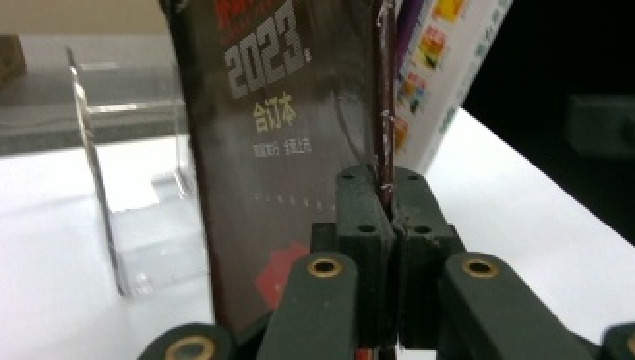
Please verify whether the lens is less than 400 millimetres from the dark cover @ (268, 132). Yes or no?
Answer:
yes
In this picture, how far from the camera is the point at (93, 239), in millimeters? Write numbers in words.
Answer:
three hundred seventy-six millimetres
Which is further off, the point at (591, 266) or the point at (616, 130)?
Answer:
the point at (591, 266)
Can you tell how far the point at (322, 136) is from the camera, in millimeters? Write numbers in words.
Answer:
one hundred fifty-three millimetres
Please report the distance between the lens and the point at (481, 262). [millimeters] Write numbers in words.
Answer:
seventy-one millimetres
